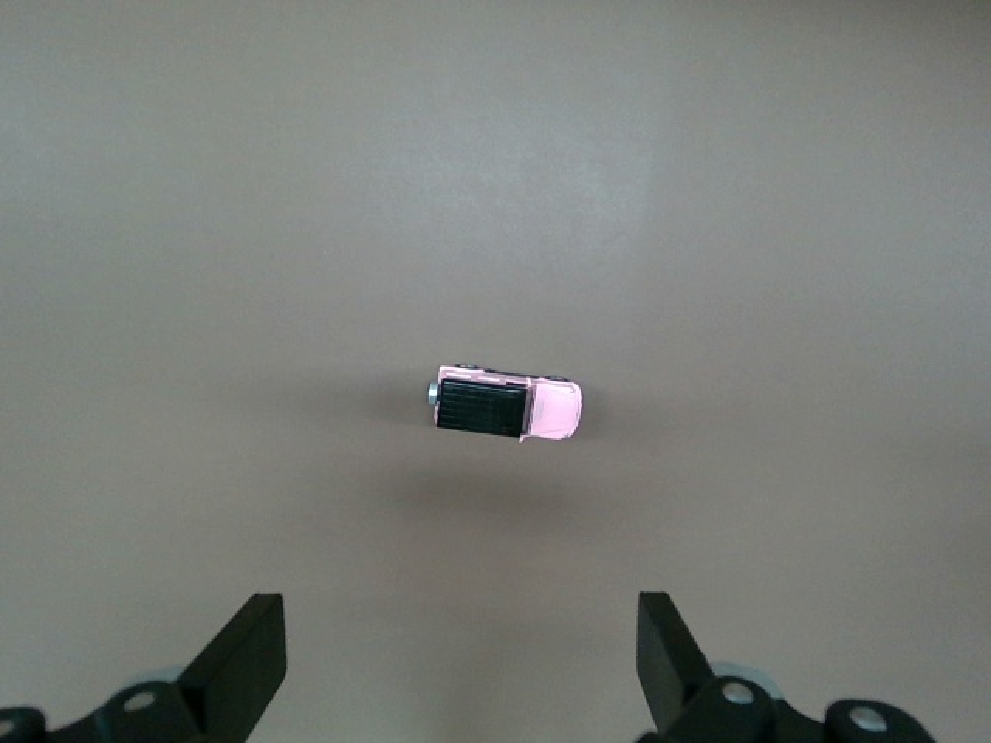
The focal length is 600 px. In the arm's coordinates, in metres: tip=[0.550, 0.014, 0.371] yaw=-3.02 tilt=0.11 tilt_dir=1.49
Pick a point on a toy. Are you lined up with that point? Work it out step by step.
Toy: pixel (473, 398)
Where the gripper would land: (497, 371)
Offset right in the picture ≈ -0.018 m
Offset up in the picture ≈ -0.017 m
Picture right, in the arm's axes = (cos(yaw), sin(yaw)) = (cos(-3.02), sin(-3.02)) = (-0.993, -0.121)
Picture up, in the arm's axes = (-sin(yaw), cos(yaw)) = (0.121, -0.993)
Move = offset right · picture right + offset up · picture up = -0.018 · (-0.993, -0.121) + (-0.017) · (0.121, -0.993) = (0.016, 0.019) m
New position = tip + move = (0.550, 0.014) + (0.016, 0.019) = (0.566, 0.033) m
Length of the move = √(0.016² + 0.019²) = 0.025 m
Lined up (within 0.02 m)? 0.025 ≥ 0.02, so no
